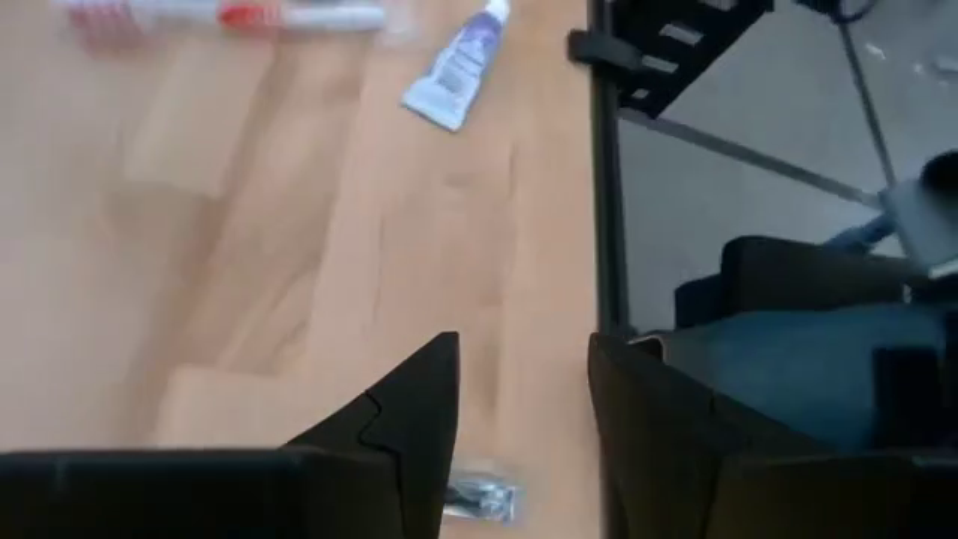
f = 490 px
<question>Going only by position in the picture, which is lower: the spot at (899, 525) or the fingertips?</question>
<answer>the spot at (899, 525)</answer>
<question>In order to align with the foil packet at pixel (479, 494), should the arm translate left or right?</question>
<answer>left</answer>
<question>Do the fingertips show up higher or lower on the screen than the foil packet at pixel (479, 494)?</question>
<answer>higher</answer>
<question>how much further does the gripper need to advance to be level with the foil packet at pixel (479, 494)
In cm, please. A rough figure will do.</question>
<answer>6</answer>
